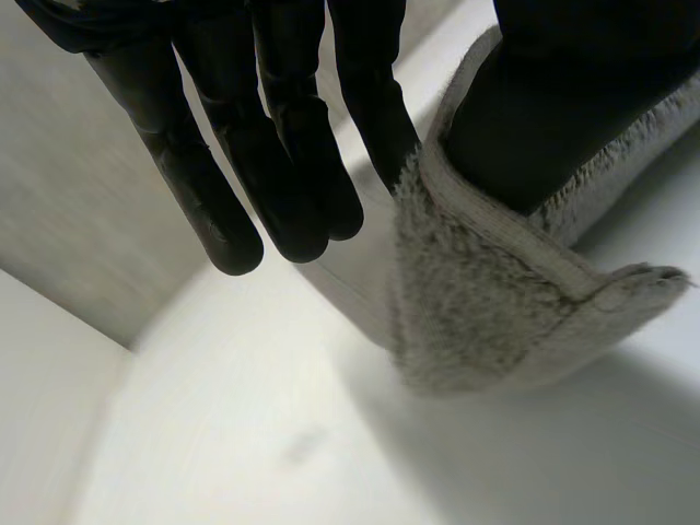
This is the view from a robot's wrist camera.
the spot at pixel (273, 286) or the spot at pixel (321, 337) farther away = The spot at pixel (273, 286)
distant one of the spot at pixel (42, 392), the spot at pixel (186, 492) = The spot at pixel (42, 392)
lens-to-spot at pixel (146, 221) distance = 70.8 cm
distance from camera to the spot at pixel (255, 468) = 25.1 cm
